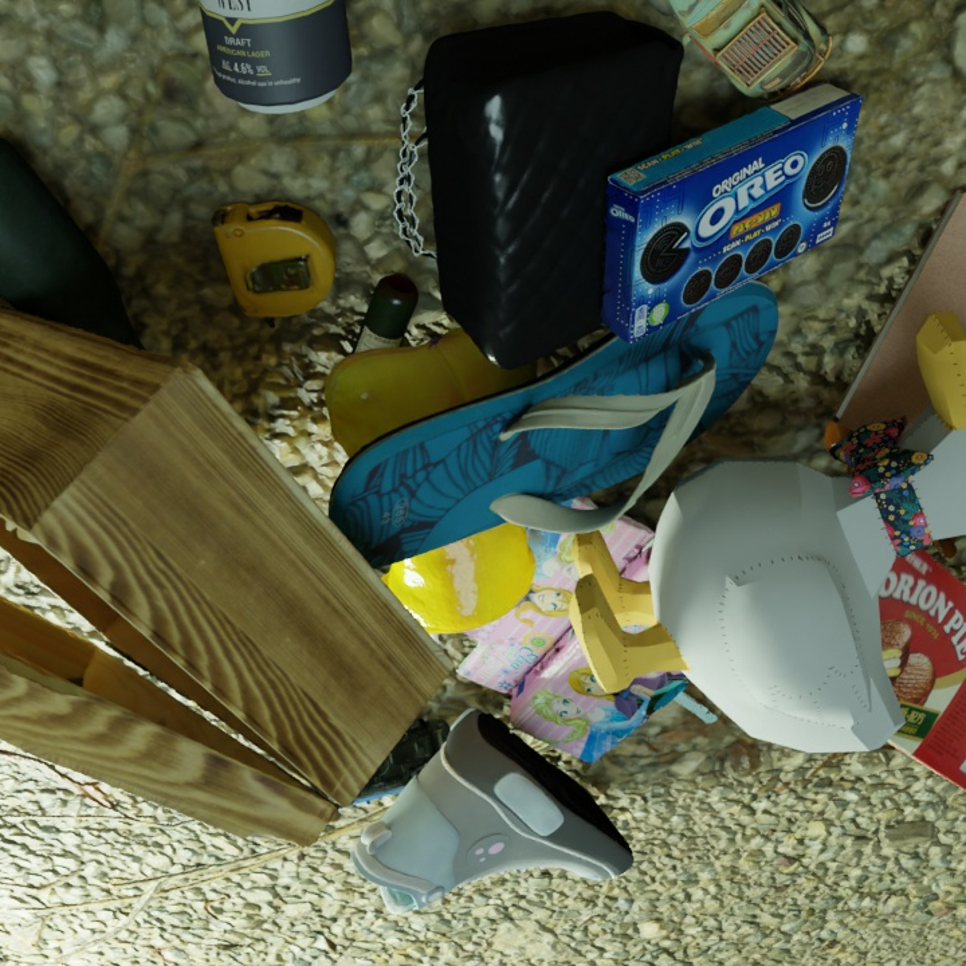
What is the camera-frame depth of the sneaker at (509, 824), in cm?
95.0
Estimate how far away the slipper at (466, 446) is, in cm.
65.3
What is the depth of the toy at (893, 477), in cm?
73.7
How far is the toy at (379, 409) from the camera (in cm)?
71.7
